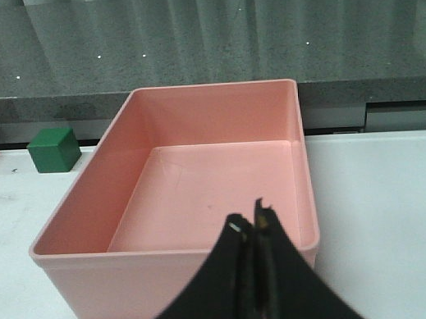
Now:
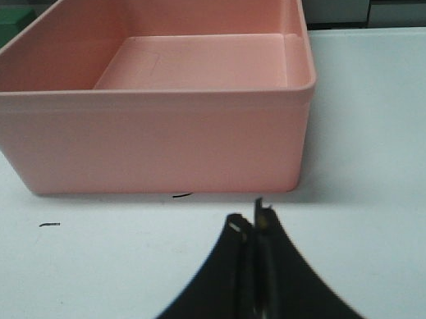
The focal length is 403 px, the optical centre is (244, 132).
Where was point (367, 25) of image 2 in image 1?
[364, 129]
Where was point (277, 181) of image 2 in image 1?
hidden
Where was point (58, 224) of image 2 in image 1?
out of view
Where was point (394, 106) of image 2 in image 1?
[391, 221]
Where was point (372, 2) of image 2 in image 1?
[368, 111]
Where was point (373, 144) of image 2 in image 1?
[373, 265]
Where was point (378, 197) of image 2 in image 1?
out of view
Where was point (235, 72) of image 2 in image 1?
[250, 185]
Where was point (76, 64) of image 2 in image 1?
[114, 190]
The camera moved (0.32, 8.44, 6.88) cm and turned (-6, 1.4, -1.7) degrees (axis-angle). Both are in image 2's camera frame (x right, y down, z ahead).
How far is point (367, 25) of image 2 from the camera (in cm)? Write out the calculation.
Same point in image 1: (364, 129)
Lens distortion: small
Without the rotation = (364, 129) rotated by (6, -1.4, 1.7) degrees = (355, 90)
Parallax in y = 90 - 25 = 65 px
Pixels from centre = 90 - 132 = -42 px
Depth = (focal length * move down - pixels from centre * move ahead) / parallax = (403 * 8.44 - (-42) * 6.88) / 65 = (3401.32 - (-288.96)) / 65 = 3690.28 / 65 = 56.8 cm
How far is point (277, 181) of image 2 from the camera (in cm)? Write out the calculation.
Same point in image 1: hidden, so can't triangulate
Depth by eye ≈ 30.6 cm
